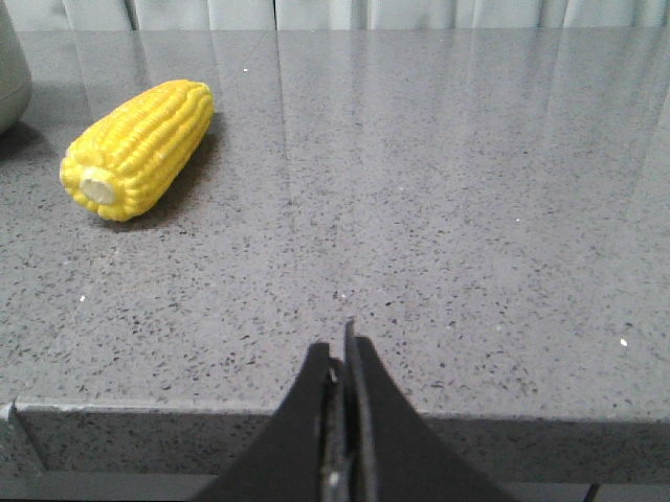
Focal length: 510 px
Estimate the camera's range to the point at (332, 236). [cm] 26.9 cm
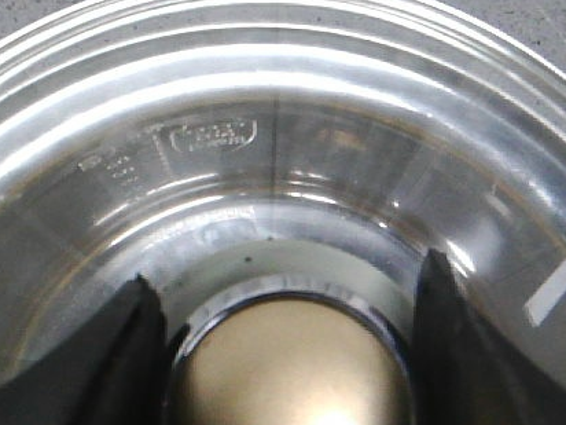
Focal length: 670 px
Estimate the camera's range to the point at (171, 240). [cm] 16.7 cm
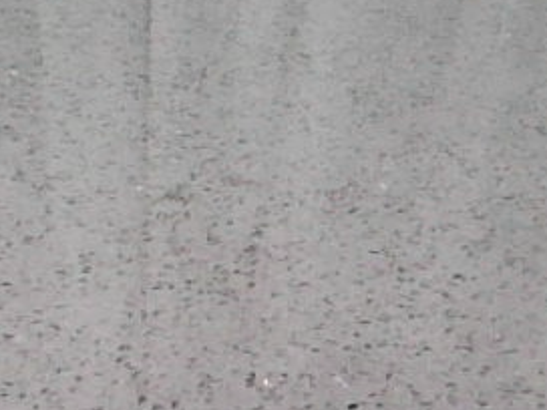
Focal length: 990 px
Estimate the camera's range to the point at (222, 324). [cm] 24.5 cm
